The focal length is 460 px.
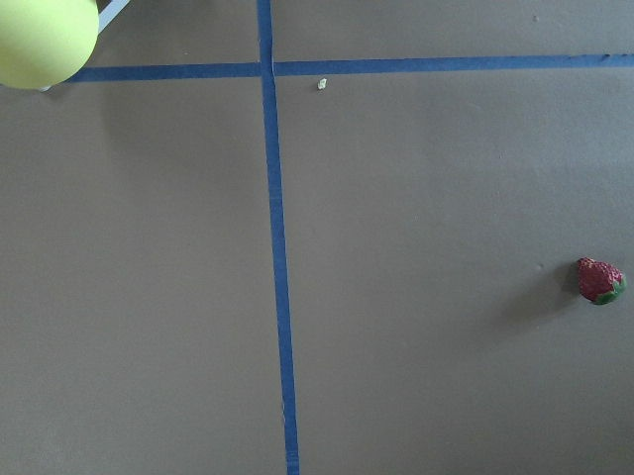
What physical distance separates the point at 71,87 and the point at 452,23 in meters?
0.28

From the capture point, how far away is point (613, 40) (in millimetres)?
355

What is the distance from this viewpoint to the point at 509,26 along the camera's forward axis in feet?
1.14

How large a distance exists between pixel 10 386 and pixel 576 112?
47.4 centimetres

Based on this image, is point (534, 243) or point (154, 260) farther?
point (534, 243)

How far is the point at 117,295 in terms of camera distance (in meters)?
0.34

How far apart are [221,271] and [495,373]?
0.23 metres

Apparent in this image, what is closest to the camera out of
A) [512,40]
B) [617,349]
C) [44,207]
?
[44,207]

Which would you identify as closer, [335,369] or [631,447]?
[335,369]

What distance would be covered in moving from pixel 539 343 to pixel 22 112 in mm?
425

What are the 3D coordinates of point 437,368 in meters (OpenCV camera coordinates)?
(0.095, 0.102, 0.366)

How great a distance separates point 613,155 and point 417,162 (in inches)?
6.27

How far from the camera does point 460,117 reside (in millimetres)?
349

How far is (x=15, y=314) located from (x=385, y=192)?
0.934 feet

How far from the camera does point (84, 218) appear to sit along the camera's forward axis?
330mm

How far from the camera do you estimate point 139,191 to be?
1.089 feet

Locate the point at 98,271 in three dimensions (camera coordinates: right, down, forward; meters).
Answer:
(-0.159, 0.023, 0.334)

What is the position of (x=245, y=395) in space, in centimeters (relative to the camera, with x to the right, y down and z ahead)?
(-5.5, 11.9, 35.3)

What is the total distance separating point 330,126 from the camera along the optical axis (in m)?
0.34

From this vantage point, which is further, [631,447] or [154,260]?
[631,447]

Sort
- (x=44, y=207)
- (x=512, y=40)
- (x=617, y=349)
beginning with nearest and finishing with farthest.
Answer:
(x=44, y=207) < (x=512, y=40) < (x=617, y=349)

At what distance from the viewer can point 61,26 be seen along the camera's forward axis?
0.22 meters

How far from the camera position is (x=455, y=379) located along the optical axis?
36.8 centimetres
